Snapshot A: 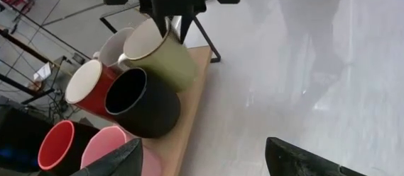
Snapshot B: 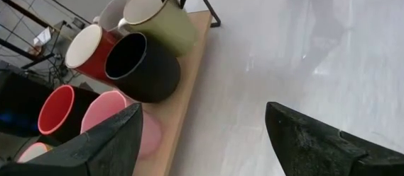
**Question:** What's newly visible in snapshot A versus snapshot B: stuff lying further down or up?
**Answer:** up

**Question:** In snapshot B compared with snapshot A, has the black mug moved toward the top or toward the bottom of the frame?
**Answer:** toward the top

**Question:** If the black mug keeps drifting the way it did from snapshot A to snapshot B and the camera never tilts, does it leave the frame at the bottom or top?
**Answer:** top

